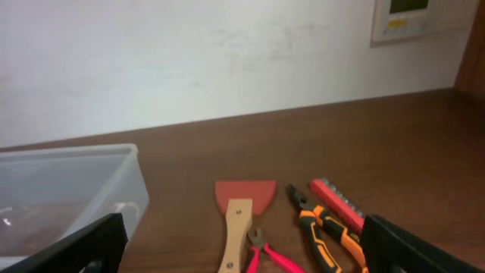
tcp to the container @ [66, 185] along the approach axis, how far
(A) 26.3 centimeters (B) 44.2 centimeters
A

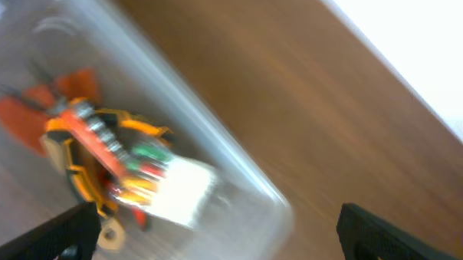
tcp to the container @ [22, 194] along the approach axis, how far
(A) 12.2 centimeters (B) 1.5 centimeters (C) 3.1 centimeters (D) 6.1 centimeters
A

